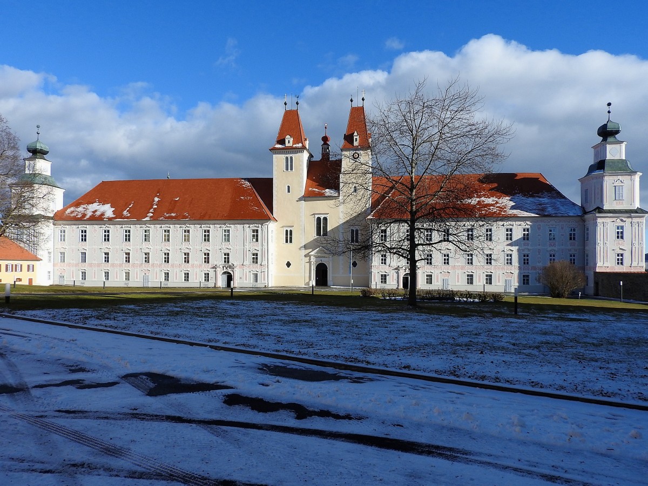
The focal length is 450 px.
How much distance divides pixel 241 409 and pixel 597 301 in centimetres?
3729

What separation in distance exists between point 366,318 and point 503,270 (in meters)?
34.4

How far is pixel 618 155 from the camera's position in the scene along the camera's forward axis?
46406mm

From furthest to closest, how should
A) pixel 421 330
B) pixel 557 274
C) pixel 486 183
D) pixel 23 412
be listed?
pixel 486 183 → pixel 557 274 → pixel 421 330 → pixel 23 412

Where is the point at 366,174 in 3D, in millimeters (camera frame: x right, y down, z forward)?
(2380, -3787, 24828)

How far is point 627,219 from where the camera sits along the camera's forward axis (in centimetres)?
4581

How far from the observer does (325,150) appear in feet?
199

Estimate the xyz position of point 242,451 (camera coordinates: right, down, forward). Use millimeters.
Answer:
(-935, 2385, 5117)

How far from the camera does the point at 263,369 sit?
916 centimetres

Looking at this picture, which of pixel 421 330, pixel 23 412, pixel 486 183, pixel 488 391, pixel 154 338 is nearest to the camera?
pixel 23 412

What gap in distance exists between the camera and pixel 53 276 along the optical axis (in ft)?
181

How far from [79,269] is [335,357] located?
53.2 meters

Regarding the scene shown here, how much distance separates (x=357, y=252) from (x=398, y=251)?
2.38 m

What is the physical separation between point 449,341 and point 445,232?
10911mm

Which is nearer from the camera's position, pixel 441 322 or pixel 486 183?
pixel 441 322

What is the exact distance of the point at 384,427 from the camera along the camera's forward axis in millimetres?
5957

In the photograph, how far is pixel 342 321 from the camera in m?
17.5

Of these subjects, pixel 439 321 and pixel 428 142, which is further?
pixel 428 142

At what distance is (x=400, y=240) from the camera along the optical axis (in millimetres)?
25078

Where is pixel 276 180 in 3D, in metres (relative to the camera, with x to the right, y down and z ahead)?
(-5.54, -7.38, 52.50)

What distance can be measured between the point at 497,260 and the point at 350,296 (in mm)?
21678

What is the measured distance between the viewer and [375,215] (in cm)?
4328

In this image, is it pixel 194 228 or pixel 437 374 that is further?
pixel 194 228
